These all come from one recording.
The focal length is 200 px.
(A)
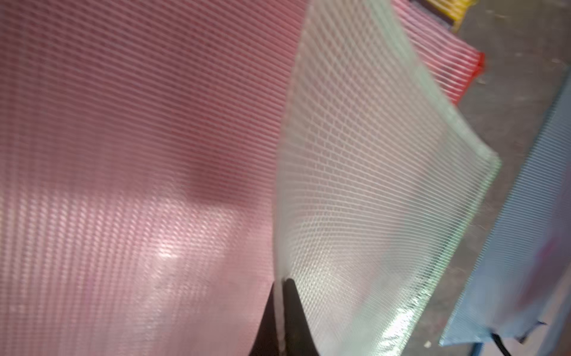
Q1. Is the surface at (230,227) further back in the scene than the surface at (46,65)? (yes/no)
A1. yes

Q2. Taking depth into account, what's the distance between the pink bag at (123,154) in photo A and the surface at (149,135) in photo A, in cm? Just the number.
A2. 1.4

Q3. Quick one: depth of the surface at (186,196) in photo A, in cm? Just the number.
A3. 10.5

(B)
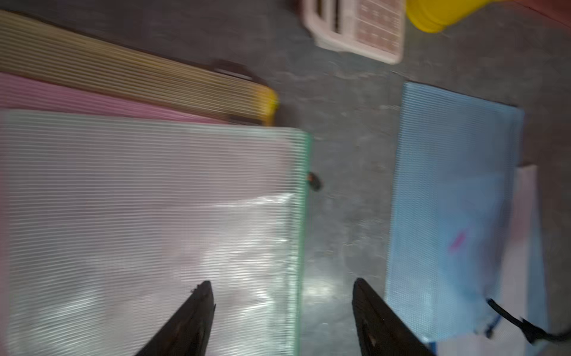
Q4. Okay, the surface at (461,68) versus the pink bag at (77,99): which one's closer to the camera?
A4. pink bag at (77,99)

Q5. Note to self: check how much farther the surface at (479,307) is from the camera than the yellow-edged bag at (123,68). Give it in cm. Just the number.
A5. 17.0

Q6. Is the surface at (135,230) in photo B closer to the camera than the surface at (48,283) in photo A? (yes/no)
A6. no

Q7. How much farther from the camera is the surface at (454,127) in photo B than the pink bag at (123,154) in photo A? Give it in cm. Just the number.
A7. 20.0

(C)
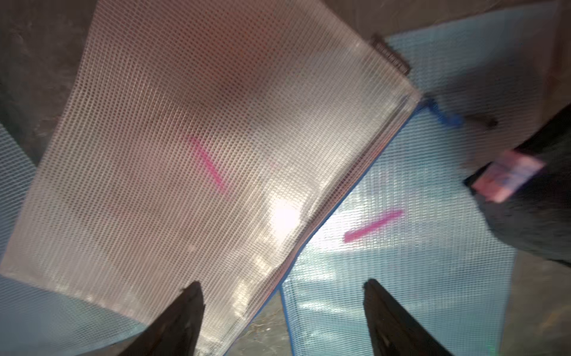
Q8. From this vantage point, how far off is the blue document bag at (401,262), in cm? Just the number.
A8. 20.3

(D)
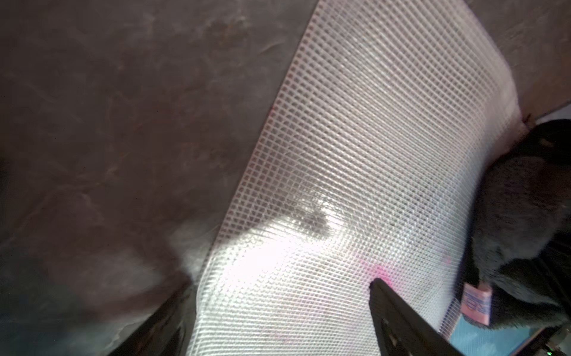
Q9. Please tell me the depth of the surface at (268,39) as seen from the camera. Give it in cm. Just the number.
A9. 7.7

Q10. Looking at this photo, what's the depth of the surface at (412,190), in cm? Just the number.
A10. 12.5

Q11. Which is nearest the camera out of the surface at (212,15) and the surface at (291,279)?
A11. surface at (212,15)

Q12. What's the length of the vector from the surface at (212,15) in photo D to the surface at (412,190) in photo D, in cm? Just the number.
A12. 13.4

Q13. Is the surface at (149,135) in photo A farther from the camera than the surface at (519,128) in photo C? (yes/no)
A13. no

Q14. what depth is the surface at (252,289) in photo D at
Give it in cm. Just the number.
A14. 10.7

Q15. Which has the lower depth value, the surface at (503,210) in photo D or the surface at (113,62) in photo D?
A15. surface at (113,62) in photo D

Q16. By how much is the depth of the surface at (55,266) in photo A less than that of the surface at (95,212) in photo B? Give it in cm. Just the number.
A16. 7.6

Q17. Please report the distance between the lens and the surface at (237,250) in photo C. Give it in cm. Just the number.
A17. 20.4

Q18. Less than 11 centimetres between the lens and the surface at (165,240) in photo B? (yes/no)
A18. no

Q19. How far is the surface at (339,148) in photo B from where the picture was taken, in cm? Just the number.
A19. 23.7

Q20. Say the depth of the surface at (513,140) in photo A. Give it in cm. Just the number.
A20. 19.1

